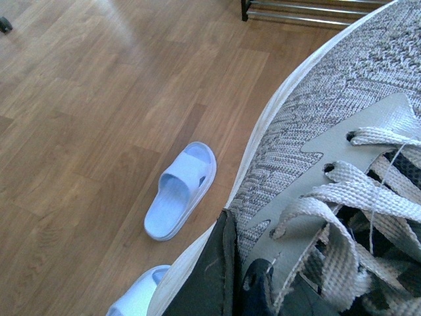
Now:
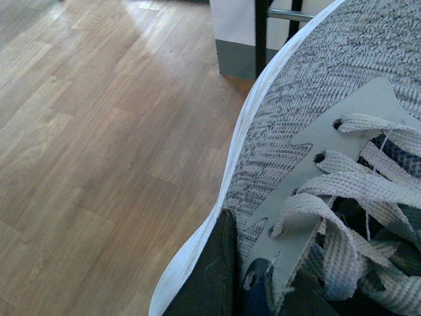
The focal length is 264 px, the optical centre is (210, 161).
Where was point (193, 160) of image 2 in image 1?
hidden
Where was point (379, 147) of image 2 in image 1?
moved
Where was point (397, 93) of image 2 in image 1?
moved
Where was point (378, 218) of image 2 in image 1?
on the gripper
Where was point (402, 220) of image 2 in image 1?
on the gripper
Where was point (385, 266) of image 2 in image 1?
on the gripper
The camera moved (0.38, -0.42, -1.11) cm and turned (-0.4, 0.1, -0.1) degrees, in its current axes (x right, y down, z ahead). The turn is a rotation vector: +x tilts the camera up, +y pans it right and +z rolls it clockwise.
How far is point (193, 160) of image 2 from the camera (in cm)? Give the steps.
In image 1: hidden, so can't triangulate
Estimated depth ≈ 68.3 cm
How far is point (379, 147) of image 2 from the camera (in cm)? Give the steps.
In image 1: it moved, so can't triangulate
Estimated depth ≈ 7.4 cm
